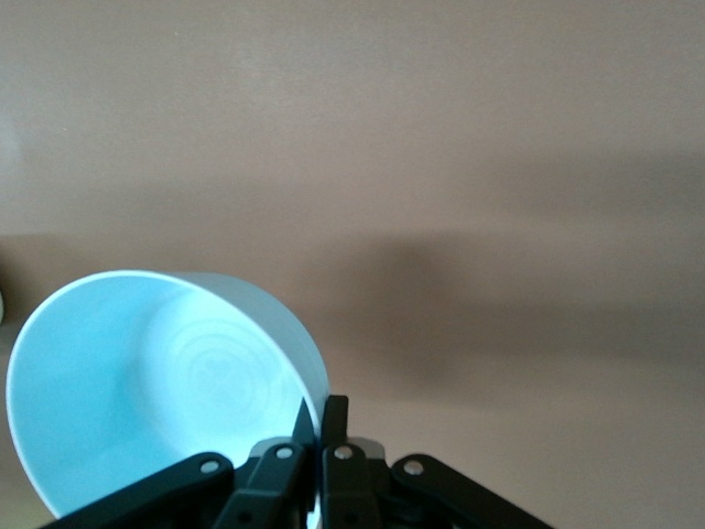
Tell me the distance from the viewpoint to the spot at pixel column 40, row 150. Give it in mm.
Roughly 329mm from the viewpoint.
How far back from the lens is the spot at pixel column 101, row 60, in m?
0.291m or so.
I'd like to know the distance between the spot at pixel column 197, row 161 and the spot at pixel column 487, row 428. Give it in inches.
11.0in or so.
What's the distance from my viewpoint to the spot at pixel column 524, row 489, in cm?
Roughly 31.1cm.
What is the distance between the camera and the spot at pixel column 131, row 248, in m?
Roughly 0.336m from the viewpoint.
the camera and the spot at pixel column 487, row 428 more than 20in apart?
no
